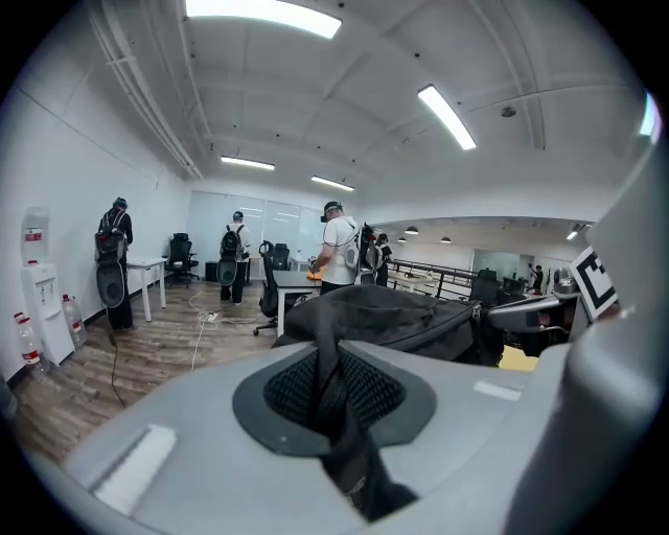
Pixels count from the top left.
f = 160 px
(1) Distance from the surface at <354, 154> to the surface at <220, 315>? A rough figure will do.
Solution: I get 4.9 m.
(2) Please report the distance between the lens and the surface at <386, 145>. A rough figure will do.
Solution: I'd estimate 3.2 m.
(3) What's farther from the viewpoint: the surface at <354, 154> or the surface at <318, 135>?
Solution: The surface at <354, 154>.
(4) Identify whichever of the surface at <287, 214> and the surface at <405, 185> lies farther from the camera.
Solution: It's the surface at <287, 214>.
(5) Work out whether the surface at <338, 194> or the surface at <220, 315> is the more distant one.
Solution: It's the surface at <338, 194>.
(6) How long would a straight line from the surface at <338, 194> to the surface at <287, 214> be? A rough figure will do.
Solution: Around 2.0 m, point to point.
